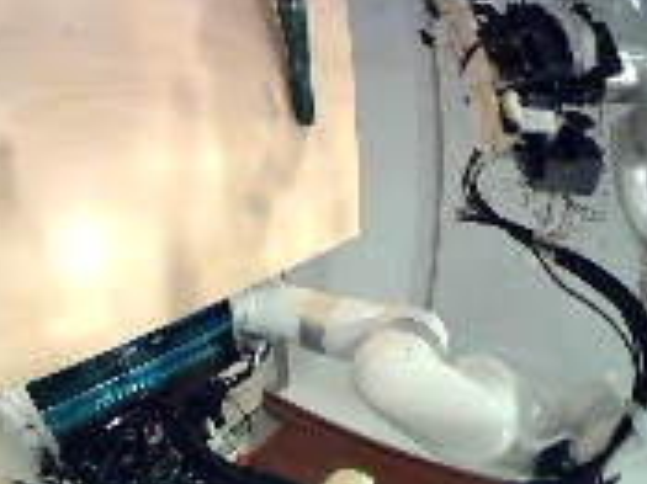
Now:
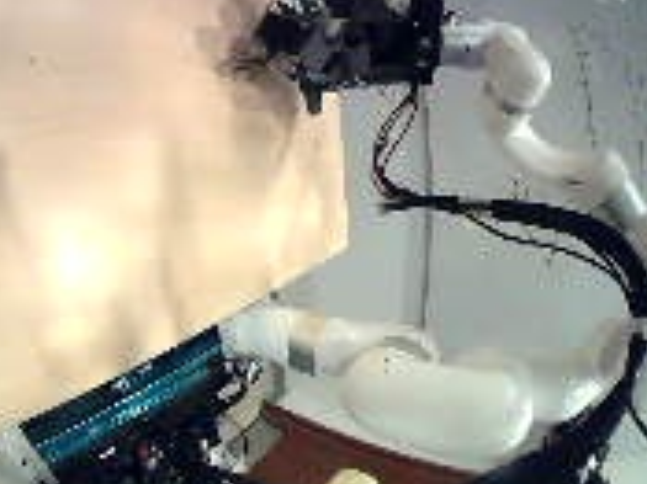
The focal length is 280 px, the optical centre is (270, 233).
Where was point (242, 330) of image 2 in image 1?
[253, 306]
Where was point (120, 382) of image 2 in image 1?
[129, 350]
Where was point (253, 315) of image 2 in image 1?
[265, 291]
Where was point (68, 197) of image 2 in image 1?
[92, 160]
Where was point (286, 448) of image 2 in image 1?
[287, 438]
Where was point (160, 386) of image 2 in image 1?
[168, 358]
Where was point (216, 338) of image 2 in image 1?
[226, 313]
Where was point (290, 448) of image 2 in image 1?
[290, 438]
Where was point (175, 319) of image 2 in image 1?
[188, 289]
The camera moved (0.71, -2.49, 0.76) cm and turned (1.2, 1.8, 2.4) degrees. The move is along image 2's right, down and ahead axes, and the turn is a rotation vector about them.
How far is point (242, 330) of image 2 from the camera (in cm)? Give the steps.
Same point in image 1: (253, 306)
Lens distortion: small
Corrected for the turn = (253, 306) rotated by (-1.2, -1.8, -2.4) degrees = (247, 313)
Disparity in y = 313 − 330 = -17 px
Pixels from centre = 313 − 233 = 80 px
Depth = (focal length × move down − pixels from centre × move ahead) / disparity = (280 × (-2.49) − 80 × 0.76) / (-17) = (-697.2 − 60.8) / (-17) = -758 / (-17) = 44.6 cm
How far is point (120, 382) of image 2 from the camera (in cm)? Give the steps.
Same point in image 1: (129, 350)
Lens distortion: too large to triangulate
Depth ≈ 31.9 cm
